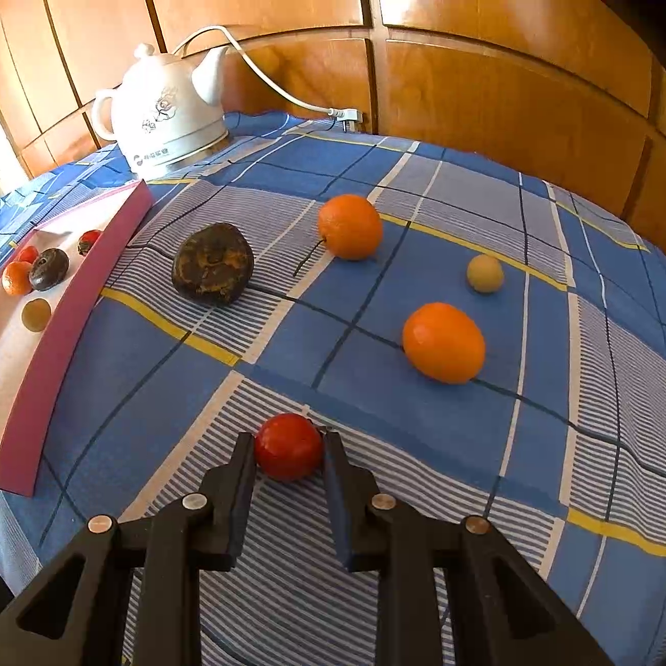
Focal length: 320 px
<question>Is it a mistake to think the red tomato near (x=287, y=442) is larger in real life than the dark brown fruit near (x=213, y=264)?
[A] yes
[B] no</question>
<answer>A</answer>
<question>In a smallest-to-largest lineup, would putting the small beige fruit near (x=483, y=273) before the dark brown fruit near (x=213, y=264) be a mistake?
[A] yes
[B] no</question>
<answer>B</answer>
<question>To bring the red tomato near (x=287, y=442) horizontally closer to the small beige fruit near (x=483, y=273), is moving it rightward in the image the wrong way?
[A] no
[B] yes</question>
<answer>A</answer>
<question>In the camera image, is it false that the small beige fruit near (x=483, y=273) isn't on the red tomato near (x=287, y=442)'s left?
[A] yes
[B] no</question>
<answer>B</answer>
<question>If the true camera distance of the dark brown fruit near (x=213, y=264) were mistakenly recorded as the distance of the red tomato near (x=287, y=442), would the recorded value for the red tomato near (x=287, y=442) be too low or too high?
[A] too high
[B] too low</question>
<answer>A</answer>
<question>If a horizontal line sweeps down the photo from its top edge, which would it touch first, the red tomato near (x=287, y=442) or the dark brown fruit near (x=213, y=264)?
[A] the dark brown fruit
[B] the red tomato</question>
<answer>A</answer>
